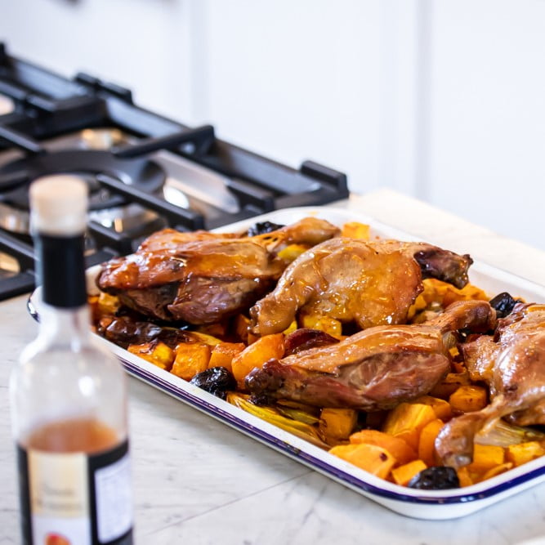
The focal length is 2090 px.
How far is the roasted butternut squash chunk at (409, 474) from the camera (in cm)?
159.2
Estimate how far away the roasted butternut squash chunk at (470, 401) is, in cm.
168.3
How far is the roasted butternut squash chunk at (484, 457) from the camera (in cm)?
161.8
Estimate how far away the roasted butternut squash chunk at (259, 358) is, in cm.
174.4
